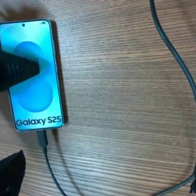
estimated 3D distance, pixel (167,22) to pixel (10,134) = 29.6 centimetres
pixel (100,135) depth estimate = 23.7 centimetres
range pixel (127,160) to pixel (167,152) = 5.3 centimetres
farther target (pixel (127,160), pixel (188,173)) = Pixel (127,160)
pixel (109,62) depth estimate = 21.3 centimetres
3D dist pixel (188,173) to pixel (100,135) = 11.4 centimetres
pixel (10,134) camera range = 31.3 centimetres
